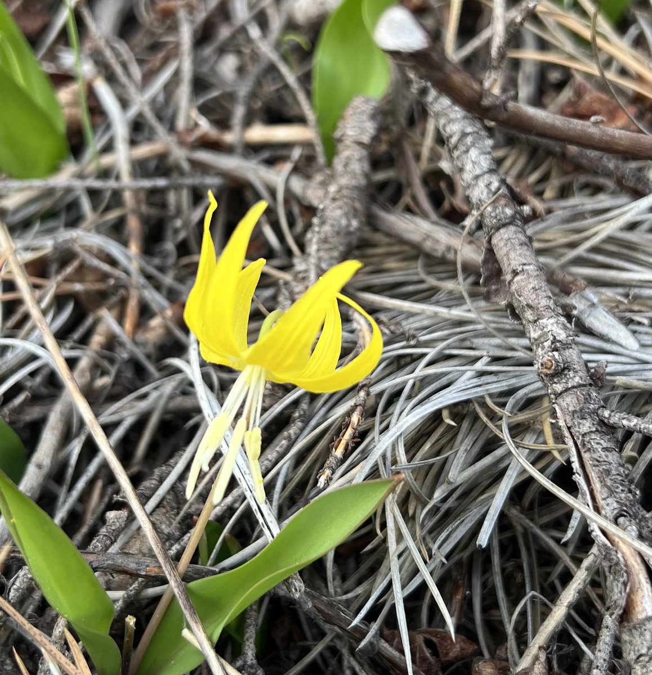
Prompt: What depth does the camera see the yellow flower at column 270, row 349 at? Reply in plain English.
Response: The camera is 0.173 m from the yellow flower at column 270, row 349.

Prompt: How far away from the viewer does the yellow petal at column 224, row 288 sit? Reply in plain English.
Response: 0.166 m, roughly.

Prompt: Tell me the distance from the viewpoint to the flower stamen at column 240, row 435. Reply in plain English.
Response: Roughly 0.181 m from the viewpoint.

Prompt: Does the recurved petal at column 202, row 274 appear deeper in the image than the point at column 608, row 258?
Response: no

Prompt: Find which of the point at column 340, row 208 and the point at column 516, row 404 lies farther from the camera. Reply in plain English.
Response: The point at column 340, row 208 is the more distant one.

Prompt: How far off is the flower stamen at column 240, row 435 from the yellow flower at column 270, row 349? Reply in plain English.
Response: Straight line: 0.020 m.

